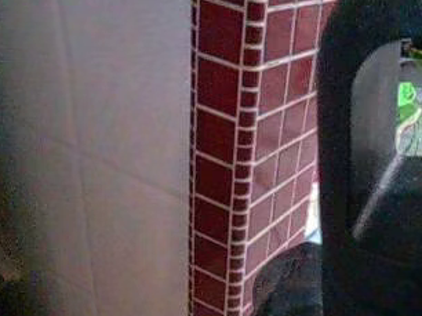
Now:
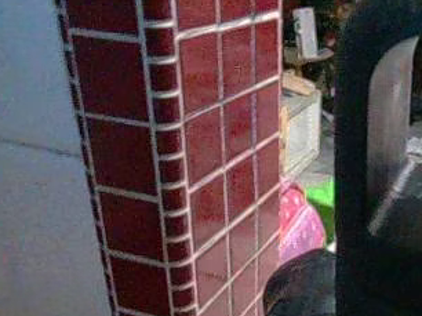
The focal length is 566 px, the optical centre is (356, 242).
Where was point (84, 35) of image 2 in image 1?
out of view
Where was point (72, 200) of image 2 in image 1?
[173, 11]
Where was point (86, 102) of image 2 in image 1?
out of view
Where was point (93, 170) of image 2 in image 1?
out of view
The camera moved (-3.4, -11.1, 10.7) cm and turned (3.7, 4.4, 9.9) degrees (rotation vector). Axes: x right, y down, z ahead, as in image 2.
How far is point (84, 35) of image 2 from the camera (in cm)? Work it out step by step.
Same point in image 1: out of view, so can't triangulate
Depth by eye ≈ 31.8 cm
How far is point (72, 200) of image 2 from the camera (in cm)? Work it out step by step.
Same point in image 1: (173, 11)
Lens distortion: small
Corrected for the turn = (173, 11) rotated by (-3.7, -4.4, -9.9) degrees = (94, 85)
Shift in y = 85 - 200 = -115 px
Pixels from centre = 85 - 242 = -157 px
Depth = (focal length · move down - pixels from centre · move ahead) / shift = (566 · (-11.1) - (-157) · 10.7) / (-115) = (-6282.6 - (-1679.9)) / (-115) = -4602.7 / (-115) = 40.0 cm
